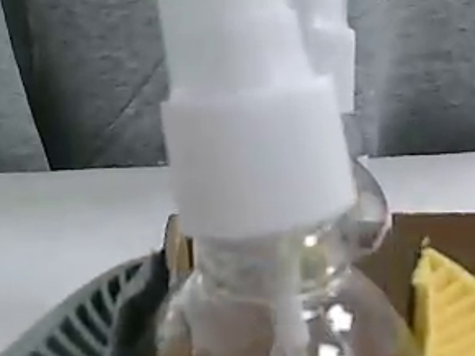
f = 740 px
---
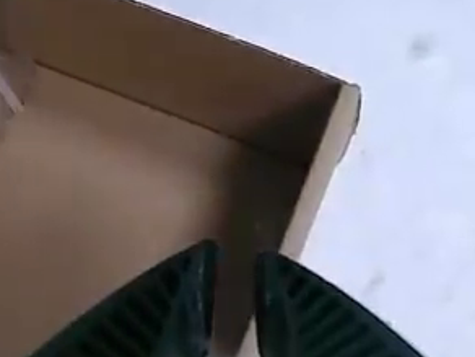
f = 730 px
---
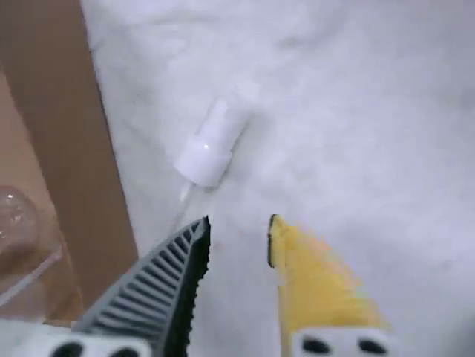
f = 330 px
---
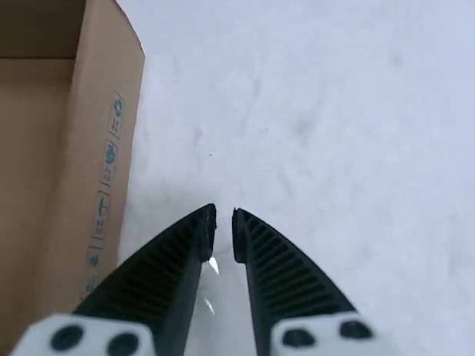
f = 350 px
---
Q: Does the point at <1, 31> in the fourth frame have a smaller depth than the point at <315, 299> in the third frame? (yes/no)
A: no
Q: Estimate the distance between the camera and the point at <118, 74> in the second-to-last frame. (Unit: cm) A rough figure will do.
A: ~18 centimeters
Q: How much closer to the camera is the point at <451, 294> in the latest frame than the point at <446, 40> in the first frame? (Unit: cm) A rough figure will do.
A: 27 centimeters
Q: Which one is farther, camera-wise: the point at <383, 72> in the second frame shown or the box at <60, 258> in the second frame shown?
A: the point at <383, 72> in the second frame shown
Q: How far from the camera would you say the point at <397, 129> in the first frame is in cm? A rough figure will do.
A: ~45 centimeters
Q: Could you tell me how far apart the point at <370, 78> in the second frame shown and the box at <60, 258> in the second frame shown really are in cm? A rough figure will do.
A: ~14 centimeters
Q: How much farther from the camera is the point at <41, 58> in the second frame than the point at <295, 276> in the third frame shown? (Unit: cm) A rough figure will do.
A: 18 centimeters
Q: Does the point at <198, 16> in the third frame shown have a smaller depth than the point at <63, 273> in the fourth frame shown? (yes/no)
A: no
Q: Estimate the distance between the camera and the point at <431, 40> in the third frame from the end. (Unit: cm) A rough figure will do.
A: ~31 centimeters
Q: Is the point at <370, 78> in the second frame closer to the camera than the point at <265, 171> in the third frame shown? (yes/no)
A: no
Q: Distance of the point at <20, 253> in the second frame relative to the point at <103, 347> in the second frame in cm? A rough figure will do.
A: ~16 centimeters
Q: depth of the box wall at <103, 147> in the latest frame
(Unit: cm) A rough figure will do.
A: ~16 centimeters
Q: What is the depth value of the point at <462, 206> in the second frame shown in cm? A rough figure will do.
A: ~27 centimeters
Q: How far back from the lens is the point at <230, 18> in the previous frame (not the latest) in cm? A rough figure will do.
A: ~15 centimeters
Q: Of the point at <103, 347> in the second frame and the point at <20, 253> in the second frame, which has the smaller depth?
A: the point at <103, 347> in the second frame
